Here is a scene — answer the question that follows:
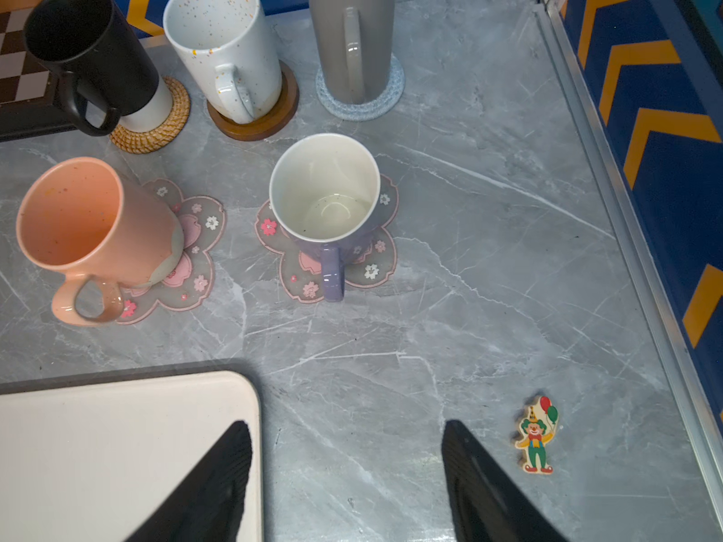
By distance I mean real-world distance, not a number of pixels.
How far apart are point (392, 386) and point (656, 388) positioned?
0.730 feet

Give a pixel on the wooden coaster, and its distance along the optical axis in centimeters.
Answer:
(260, 129), 34.0 centimeters

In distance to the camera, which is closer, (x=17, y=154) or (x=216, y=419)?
(x=216, y=419)

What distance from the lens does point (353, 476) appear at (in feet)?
0.87

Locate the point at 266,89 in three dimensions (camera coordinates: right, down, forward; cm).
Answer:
(-10.1, -17.9, 31.0)

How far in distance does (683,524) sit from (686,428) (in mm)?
66

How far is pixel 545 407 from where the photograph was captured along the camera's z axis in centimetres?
26.6

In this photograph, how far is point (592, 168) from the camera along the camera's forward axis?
0.33 metres

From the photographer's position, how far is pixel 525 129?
13.26 inches

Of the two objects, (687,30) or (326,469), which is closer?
(326,469)

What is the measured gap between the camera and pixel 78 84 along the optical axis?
271 mm

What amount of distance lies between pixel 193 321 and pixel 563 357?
0.35m

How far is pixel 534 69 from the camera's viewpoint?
35.5 centimetres

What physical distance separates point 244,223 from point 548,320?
31.4 centimetres

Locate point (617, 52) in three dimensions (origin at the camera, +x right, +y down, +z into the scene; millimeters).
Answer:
(292, -234, 357)

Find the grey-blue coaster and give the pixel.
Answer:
(363, 109)

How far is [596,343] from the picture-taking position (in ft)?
0.93

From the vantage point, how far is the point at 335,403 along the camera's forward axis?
0.914 feet

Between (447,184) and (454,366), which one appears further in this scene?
(447,184)

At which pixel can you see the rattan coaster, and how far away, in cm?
(157, 136), 34.9 cm
